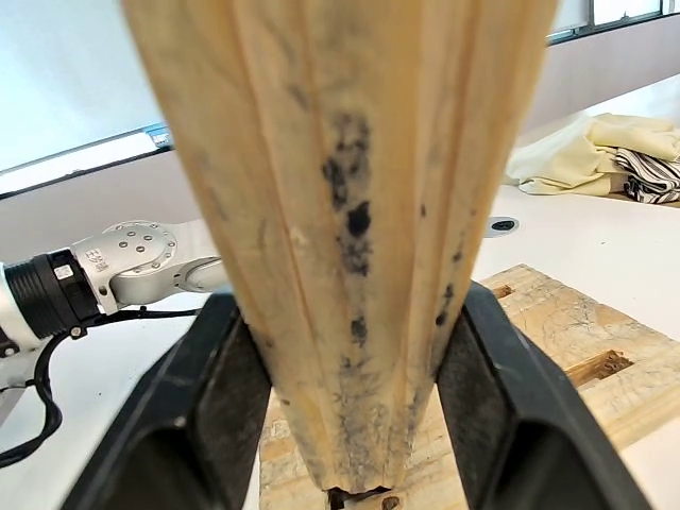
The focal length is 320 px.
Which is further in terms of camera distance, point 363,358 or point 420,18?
point 363,358

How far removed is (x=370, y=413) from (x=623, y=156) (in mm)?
511

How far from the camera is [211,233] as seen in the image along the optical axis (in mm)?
56

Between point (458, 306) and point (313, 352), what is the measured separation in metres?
0.031

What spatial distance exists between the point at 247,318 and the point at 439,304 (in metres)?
0.038

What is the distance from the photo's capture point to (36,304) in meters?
0.233

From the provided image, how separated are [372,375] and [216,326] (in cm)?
3.5

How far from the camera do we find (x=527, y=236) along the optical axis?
378 millimetres

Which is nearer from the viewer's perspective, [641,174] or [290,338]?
[290,338]

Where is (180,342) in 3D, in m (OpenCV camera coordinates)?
(-0.032, 0.015, 0.062)

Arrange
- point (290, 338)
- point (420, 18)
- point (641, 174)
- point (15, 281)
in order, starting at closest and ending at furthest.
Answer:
point (420, 18), point (290, 338), point (15, 281), point (641, 174)

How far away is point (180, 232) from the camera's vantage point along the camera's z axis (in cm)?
28.2

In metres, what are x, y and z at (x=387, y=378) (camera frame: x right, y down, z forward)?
(0.009, 0.025, 0.072)

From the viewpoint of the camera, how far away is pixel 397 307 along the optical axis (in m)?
0.061

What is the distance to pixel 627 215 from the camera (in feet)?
1.175

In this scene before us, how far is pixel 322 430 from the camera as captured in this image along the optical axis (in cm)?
8.5

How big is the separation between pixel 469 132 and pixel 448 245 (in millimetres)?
18

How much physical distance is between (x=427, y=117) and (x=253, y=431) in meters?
0.069

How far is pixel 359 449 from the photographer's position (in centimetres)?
9.2

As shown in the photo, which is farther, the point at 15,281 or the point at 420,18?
the point at 15,281

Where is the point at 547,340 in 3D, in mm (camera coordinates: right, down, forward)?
(133, 48, 212)

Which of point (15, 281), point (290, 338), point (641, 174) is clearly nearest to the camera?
point (290, 338)

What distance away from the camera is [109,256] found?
25.4 centimetres
